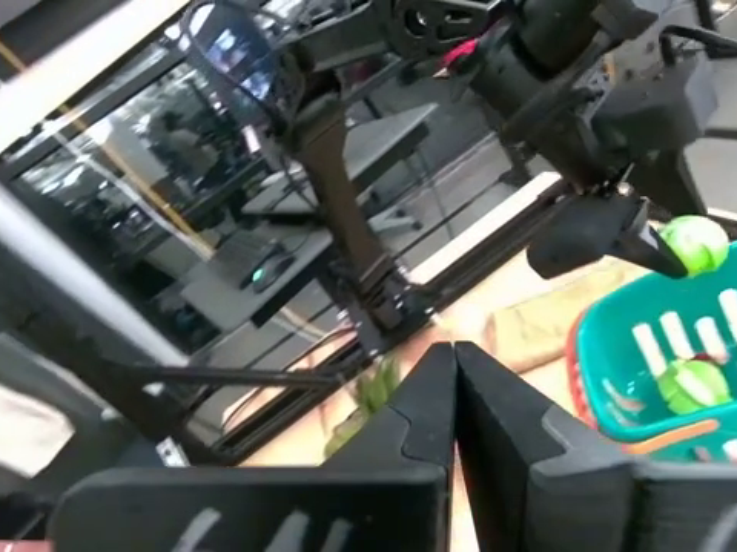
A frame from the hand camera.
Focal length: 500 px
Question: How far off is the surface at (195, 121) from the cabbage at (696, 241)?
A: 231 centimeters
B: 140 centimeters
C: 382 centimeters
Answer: C

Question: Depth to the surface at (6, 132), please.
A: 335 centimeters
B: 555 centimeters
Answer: A

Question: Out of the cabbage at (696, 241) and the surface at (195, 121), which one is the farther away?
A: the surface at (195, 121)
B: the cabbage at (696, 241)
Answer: A

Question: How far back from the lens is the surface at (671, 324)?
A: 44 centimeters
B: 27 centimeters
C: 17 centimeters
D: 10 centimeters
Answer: A

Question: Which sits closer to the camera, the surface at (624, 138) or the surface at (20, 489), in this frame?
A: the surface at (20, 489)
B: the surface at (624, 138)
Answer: B

